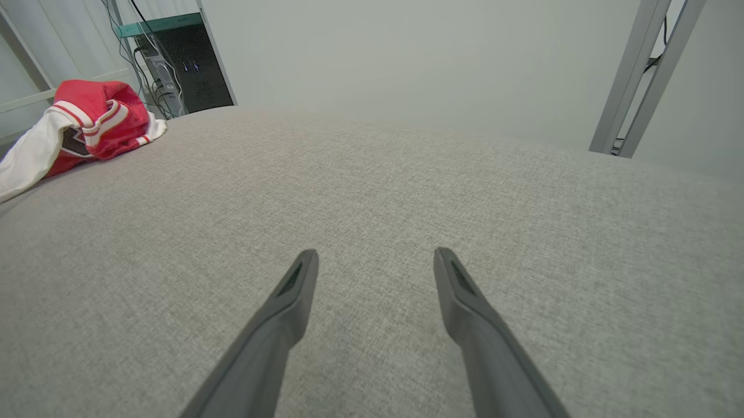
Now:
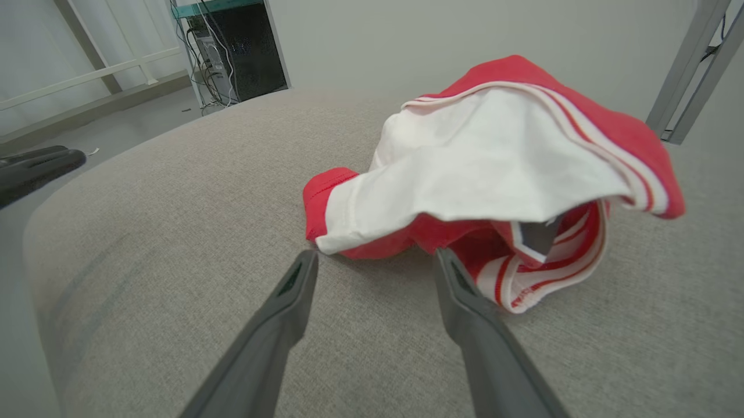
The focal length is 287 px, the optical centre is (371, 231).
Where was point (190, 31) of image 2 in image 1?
[138, 50]
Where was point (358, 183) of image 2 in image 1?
moved
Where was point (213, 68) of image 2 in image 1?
[164, 88]
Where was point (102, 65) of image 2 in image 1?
[47, 87]
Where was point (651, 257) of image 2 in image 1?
[578, 342]
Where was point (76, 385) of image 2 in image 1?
out of view
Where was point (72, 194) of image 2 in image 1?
out of view
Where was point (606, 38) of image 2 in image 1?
[546, 49]
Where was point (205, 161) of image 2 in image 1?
[69, 200]
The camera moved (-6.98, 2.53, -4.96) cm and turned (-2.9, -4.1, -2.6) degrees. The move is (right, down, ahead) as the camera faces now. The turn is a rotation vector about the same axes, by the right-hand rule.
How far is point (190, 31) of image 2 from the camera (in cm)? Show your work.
In image 1: (138, 50)
Lens distortion: too large to triangulate
Depth by eye ≈ 132.8 cm
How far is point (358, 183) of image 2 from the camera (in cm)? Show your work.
In image 1: it moved, so can't triangulate
Depth by eye ≈ 13.1 cm
